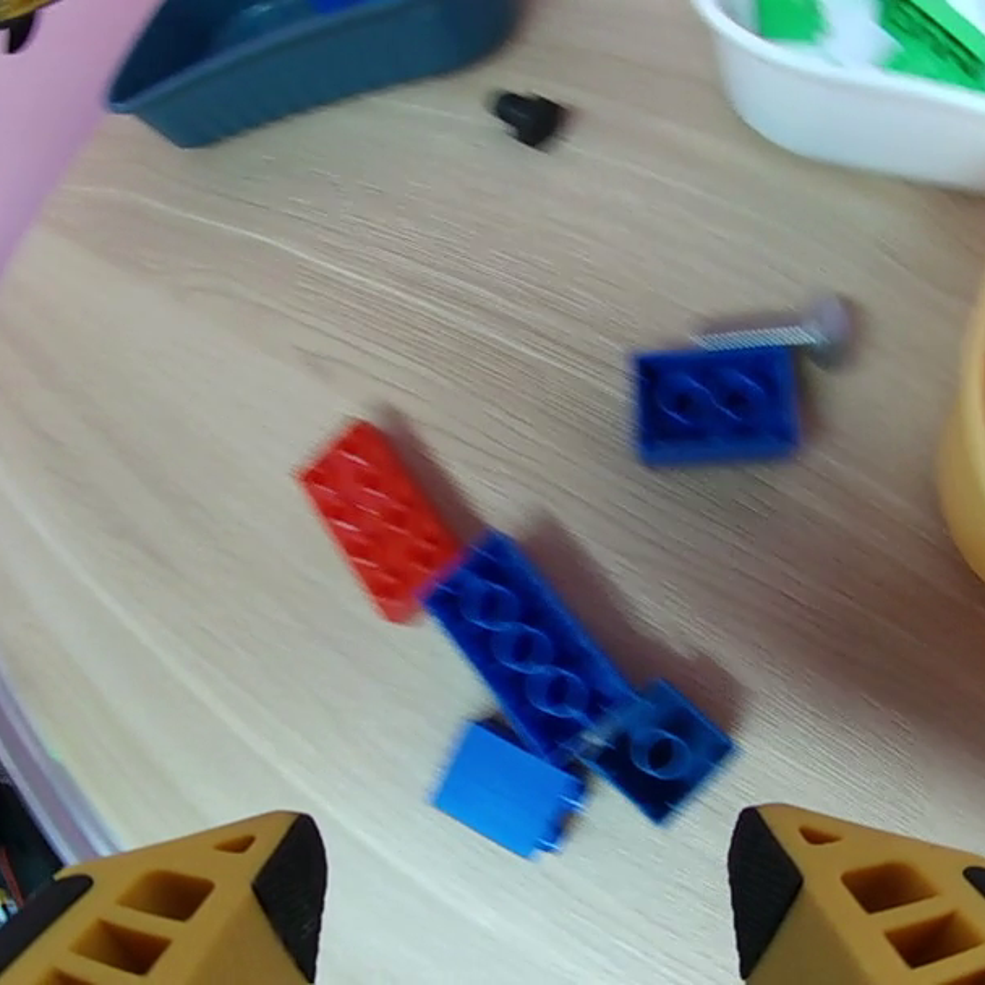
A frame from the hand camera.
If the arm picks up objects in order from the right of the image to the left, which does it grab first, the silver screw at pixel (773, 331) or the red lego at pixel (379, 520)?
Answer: The silver screw
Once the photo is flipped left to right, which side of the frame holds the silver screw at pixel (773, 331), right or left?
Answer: Left
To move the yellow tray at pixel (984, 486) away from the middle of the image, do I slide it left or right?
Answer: Right
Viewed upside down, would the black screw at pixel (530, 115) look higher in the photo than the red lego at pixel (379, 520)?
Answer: No
